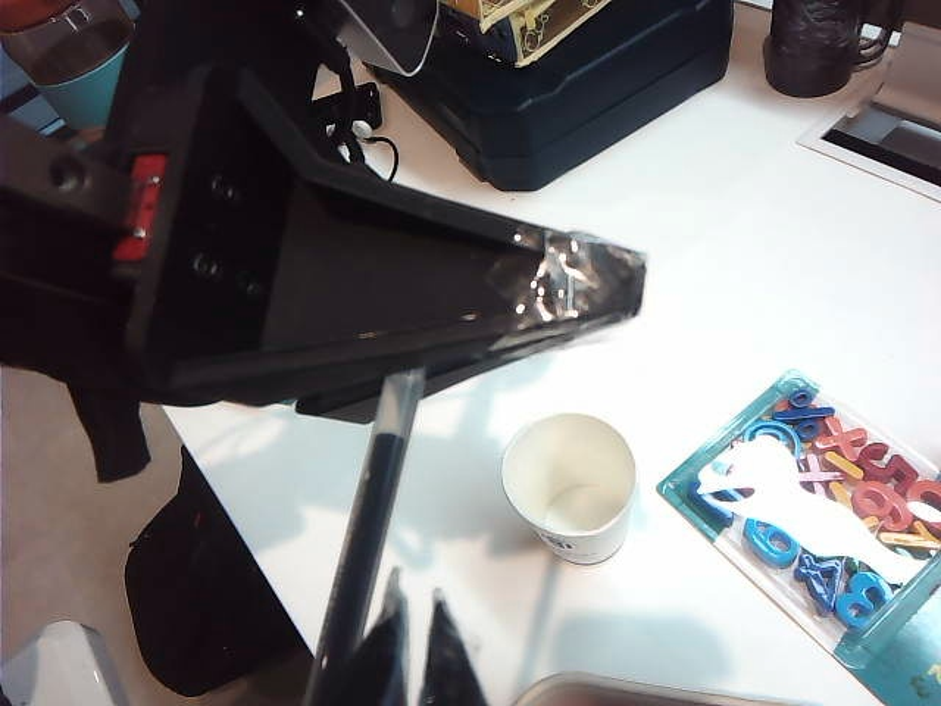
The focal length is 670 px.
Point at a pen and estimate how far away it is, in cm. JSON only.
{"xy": [377, 499], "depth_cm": 12.5}
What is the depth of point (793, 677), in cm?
35.5
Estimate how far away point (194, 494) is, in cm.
119.8
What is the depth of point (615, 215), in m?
0.581
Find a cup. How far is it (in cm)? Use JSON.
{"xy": [569, 484], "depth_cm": 43.7}
